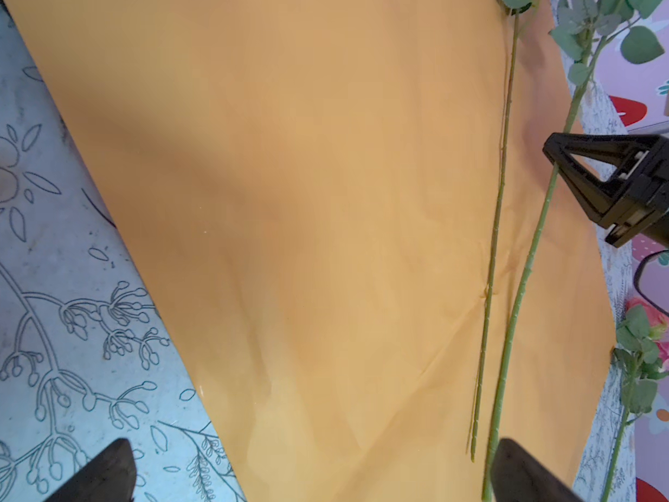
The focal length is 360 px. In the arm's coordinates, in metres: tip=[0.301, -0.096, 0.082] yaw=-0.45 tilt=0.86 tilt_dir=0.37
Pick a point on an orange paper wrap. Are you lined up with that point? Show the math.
Orange paper wrap: pixel (271, 56)
Spot straight below the gripper: (206, 402)
Offset right in the picture ≈ 0.026 m
Offset up in the picture ≈ 0.149 m
Picture right, in the arm's axes = (cos(yaw), sin(yaw)) = (cos(-0.45), sin(-0.45)) = (0.900, -0.435)
Picture up, in the arm's axes = (-sin(yaw), cos(yaw)) = (0.435, 0.900)
Move = offset right × picture right + offset up × picture up = 0.026 × (0.900, -0.435) + 0.149 × (0.435, 0.900) = (0.088, 0.123) m
New position = tip + move = (0.301, -0.096) + (0.088, 0.123) = (0.389, 0.027) m
Length of the move = √(0.088² + 0.123²) = 0.151 m
Lined up (within 0.02 m)? 0.151 ≥ 0.02, so no
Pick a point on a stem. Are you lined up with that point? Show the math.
Stem: pixel (491, 272)
Spot straight below the gripper: (206, 402)
Offset right in the picture ≈ 0.246 m
Offset up in the picture ≈ 0.058 m
Picture right, in the arm's axes = (cos(yaw), sin(yaw)) = (cos(-0.45), sin(-0.45)) = (0.900, -0.435)
Picture up, in the arm's axes = (-sin(yaw), cos(yaw)) = (0.435, 0.900)
Move = offset right × picture right + offset up × picture up = 0.246 × (0.900, -0.435) + 0.058 × (0.435, 0.900) = (0.247, -0.055) m
New position = tip + move = (0.301, -0.096) + (0.247, -0.055) = (0.548, -0.151) m
Length of the move = √(0.247² + (-0.055)²) = 0.253 m
Lined up (within 0.02 m)? 0.253 ≥ 0.02, so no
